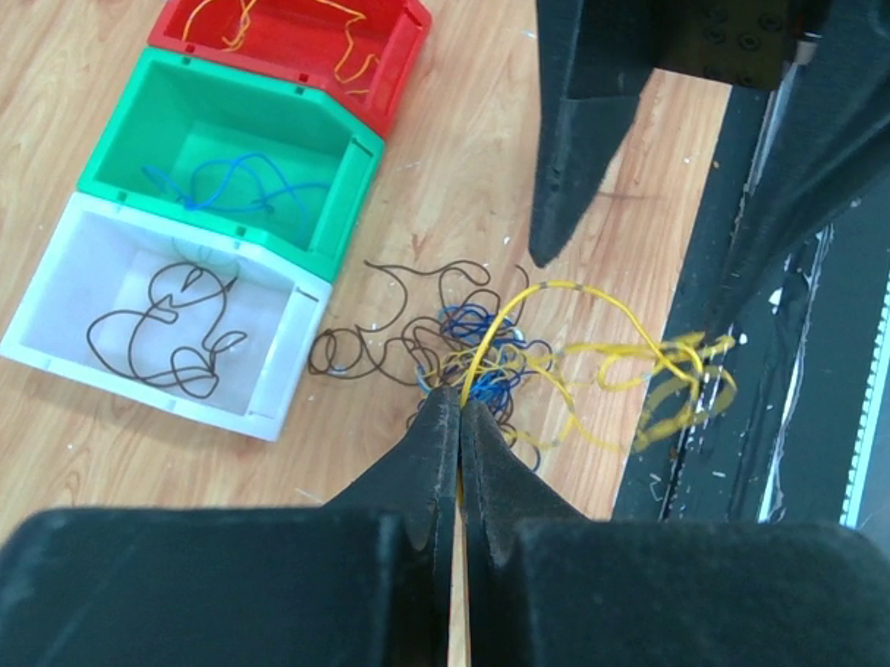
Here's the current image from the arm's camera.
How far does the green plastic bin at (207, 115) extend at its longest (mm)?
183
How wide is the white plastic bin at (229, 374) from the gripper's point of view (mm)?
119
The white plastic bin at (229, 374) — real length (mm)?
186
